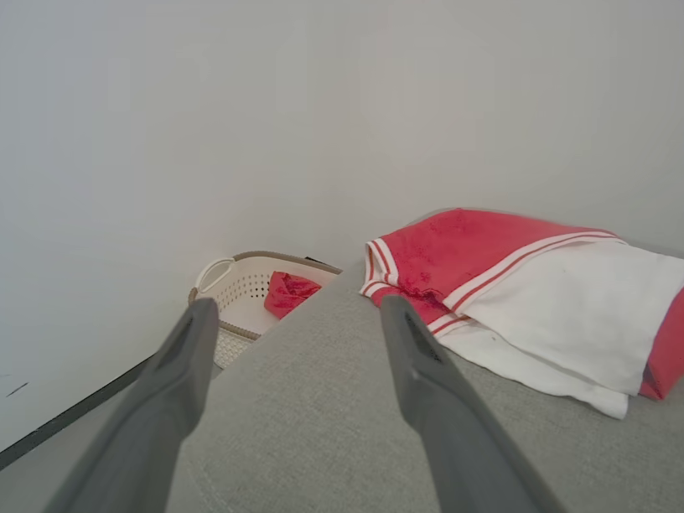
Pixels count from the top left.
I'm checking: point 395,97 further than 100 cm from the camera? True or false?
False.

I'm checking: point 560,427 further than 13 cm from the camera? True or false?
True.

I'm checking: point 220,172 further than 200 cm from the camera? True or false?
False.

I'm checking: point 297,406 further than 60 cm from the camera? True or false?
False.

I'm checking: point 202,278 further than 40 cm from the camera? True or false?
True.

